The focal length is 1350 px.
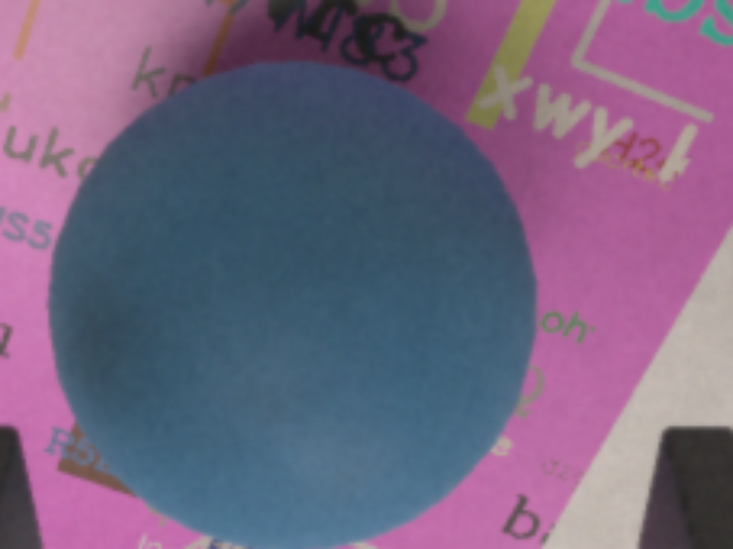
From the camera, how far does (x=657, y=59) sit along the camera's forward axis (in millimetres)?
207

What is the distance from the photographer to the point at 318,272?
0.154 metres

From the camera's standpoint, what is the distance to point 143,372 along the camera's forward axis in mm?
158

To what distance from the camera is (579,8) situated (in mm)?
204

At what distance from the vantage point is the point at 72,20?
0.203m

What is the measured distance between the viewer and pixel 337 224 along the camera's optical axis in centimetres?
15.5

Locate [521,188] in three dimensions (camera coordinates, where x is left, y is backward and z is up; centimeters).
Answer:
(-2.5, -21.6, 1.4)

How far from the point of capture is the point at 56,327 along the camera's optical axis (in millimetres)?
172

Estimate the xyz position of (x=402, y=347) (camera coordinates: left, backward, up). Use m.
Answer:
(-0.004, -0.157, -0.008)

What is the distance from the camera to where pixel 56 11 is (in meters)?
0.202

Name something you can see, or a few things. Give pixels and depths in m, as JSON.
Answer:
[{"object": "ball", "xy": [292, 308], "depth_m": 0.153}]
